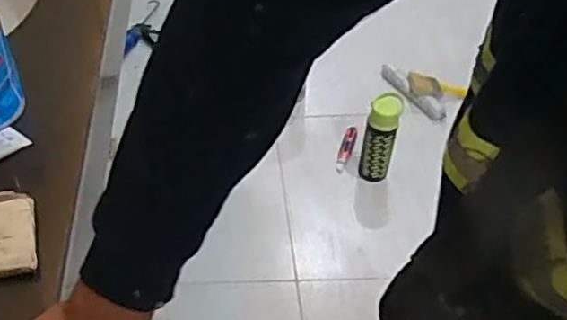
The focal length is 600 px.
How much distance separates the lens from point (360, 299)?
1536mm

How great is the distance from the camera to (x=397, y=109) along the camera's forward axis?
1.671 m

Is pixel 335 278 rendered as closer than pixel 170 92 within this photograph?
No

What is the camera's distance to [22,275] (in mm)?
572

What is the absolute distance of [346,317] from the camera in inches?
59.23

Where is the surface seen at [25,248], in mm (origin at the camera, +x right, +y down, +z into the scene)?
(-257, 89, 574)

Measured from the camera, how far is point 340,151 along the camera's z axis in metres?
1.890

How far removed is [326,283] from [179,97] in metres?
1.288

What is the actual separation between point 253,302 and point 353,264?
11.16 inches

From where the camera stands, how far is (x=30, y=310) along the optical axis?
1.813ft

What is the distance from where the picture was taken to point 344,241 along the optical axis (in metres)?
1.659

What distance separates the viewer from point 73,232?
623 mm

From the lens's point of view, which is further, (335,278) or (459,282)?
(335,278)

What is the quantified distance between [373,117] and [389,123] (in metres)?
0.047

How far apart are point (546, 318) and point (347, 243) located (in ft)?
4.351

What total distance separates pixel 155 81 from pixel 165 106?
0.019 m

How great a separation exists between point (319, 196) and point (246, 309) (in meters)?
0.489

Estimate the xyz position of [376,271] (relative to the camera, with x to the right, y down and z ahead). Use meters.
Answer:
(0.229, 0.281, 1.592)

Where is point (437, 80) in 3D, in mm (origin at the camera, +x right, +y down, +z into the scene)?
(474, -251, 1982)

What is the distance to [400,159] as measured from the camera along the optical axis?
1.872 meters
